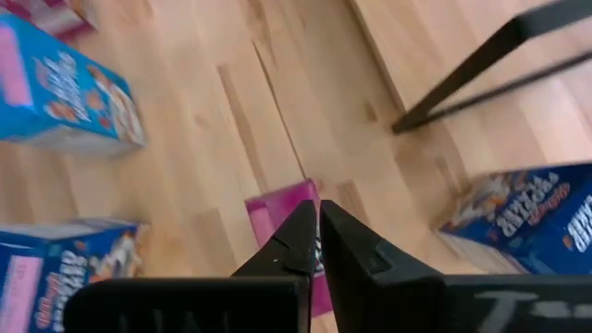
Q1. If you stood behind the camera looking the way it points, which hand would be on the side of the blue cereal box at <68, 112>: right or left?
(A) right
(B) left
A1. (B) left

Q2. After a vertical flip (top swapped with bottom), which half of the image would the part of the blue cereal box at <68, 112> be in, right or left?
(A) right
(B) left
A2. (B) left

